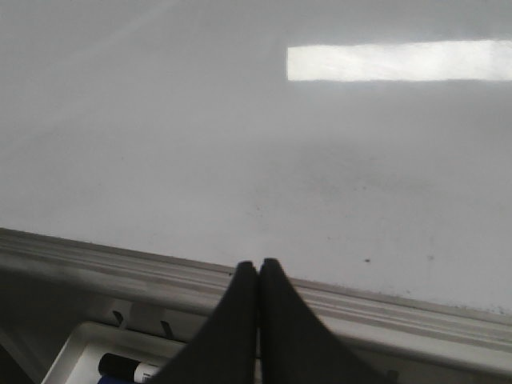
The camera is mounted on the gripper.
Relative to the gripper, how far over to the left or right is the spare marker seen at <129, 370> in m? left 0.09
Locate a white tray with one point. <81, 345>
